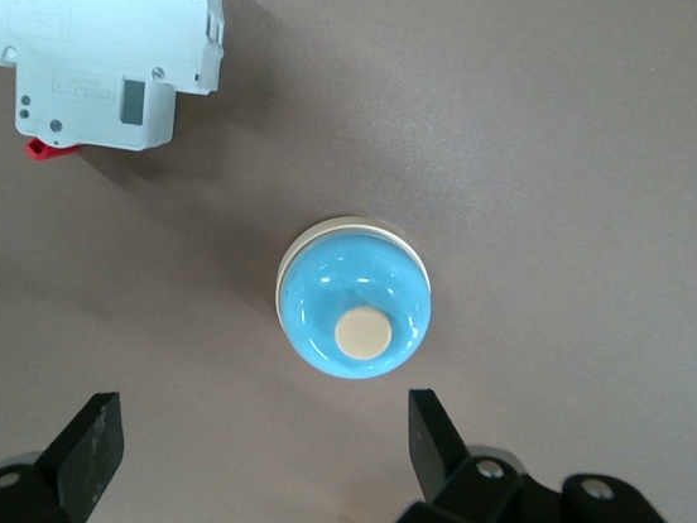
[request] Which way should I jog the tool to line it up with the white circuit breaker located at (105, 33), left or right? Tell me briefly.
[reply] For the white circuit breaker located at (105, 33), it's left.
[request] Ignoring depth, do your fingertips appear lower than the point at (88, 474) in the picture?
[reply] No.
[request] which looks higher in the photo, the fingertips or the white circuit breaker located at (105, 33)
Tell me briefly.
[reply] The white circuit breaker located at (105, 33) is higher in the photo.
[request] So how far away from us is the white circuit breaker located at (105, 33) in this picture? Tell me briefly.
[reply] It's about 15.4 centimetres away.
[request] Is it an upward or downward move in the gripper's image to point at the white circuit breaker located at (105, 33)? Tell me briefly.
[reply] Direction: up.
